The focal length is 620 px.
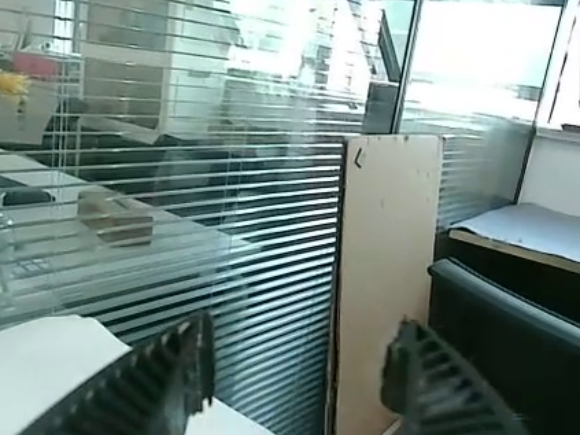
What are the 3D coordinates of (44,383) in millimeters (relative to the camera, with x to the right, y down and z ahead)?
(-273, 185, 669)

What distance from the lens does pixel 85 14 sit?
30.57 inches

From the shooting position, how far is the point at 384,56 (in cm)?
134.8

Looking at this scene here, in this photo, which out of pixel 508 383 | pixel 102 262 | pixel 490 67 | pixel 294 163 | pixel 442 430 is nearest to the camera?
pixel 442 430

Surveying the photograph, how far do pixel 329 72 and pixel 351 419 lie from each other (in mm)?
732

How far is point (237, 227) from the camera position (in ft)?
3.65

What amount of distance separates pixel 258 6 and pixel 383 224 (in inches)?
20.59

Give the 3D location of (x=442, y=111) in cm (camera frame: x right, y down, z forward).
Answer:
(38.2, -26.6, 159.8)

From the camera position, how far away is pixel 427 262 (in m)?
1.51

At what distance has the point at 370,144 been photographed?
1225 mm

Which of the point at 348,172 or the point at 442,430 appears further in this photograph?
the point at 348,172

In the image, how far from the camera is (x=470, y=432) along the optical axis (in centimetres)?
9.3

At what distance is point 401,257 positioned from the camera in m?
1.40

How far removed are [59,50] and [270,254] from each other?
0.58 metres

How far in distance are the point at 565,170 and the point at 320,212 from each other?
1224 millimetres

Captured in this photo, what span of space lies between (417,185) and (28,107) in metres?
0.91

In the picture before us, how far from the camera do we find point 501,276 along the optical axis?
172.0 cm

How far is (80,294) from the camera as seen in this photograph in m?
0.88

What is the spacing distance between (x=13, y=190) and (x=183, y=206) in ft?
0.98

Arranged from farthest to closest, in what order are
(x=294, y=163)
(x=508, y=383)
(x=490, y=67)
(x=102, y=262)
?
(x=490, y=67) → (x=294, y=163) → (x=102, y=262) → (x=508, y=383)

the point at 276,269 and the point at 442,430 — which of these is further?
the point at 276,269

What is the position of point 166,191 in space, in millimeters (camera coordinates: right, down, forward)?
(-194, -41, 962)

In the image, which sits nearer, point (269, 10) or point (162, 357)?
point (162, 357)
